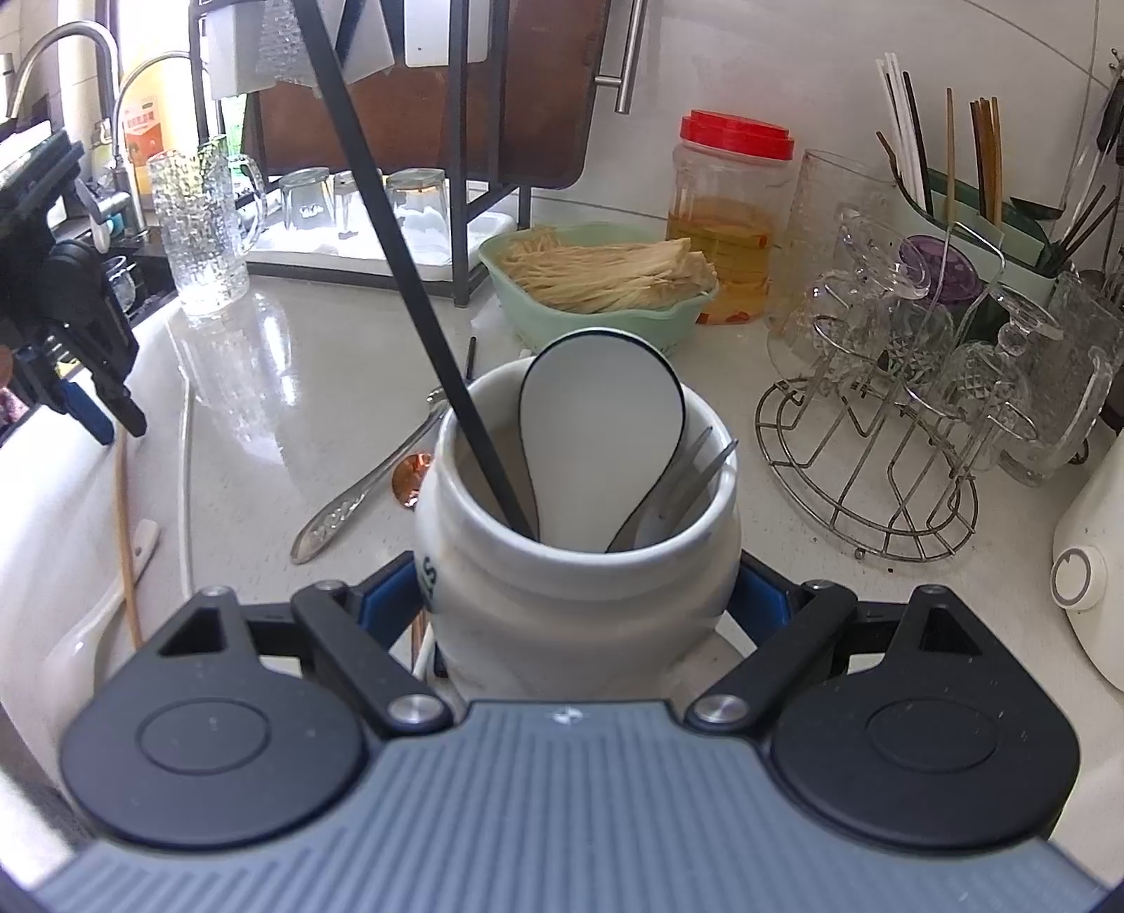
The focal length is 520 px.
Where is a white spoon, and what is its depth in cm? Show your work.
Location: (598, 428)
Edge pixels: (522, 445), (685, 435)
Apparent span = sqrt((685 - 522)^2 + (445 - 435)^2) = 163 px
Real span ≈ 3.8 cm
Distance from the camera = focal length * real span / apparent span = 520 * 3.8 / 163 = 12.1 cm
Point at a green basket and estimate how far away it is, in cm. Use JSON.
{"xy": [603, 280], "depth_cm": 30.3}
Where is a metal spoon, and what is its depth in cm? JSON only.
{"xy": [357, 492], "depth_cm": 25.2}
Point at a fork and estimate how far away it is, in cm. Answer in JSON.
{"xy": [674, 484], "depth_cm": 12.0}
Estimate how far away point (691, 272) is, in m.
0.29
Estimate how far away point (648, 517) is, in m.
0.12
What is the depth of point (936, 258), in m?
0.23
